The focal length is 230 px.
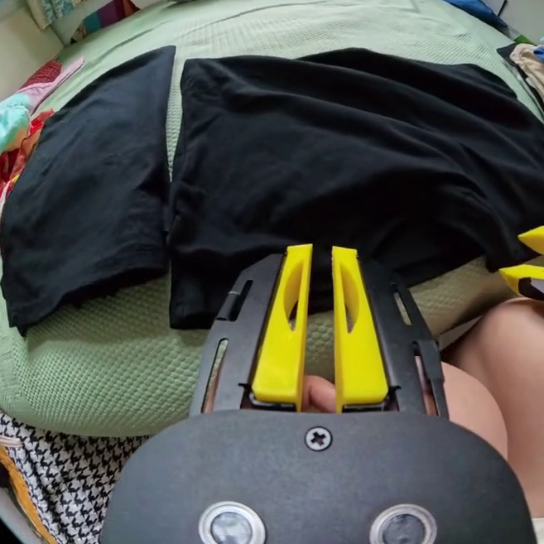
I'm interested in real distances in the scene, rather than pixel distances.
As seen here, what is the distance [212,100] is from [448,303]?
1.128 ft

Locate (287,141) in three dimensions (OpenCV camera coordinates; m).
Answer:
(0.011, -0.131, 0.212)

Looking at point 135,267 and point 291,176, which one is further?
point 291,176

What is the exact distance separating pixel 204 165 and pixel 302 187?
0.101m

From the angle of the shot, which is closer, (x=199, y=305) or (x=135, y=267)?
(x=135, y=267)

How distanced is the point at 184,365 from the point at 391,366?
0.628 ft

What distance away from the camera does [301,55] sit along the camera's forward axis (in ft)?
0.836

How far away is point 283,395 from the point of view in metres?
0.065

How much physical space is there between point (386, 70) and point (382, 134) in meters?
0.120

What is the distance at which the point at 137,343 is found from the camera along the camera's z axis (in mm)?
206

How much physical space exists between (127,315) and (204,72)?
0.305 meters

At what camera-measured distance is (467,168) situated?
0.174 metres

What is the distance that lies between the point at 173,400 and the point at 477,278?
12.81 inches

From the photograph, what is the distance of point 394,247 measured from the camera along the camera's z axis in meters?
0.177

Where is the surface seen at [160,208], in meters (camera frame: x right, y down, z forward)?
(-0.106, -0.057, 0.202)

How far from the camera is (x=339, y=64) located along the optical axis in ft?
0.696

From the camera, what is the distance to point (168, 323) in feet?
0.687

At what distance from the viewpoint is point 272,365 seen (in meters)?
0.073

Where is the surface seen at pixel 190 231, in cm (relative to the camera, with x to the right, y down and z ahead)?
(-7.5, -3.6, 20.5)

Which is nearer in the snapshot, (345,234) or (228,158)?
(345,234)

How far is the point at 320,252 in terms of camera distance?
7.39 inches
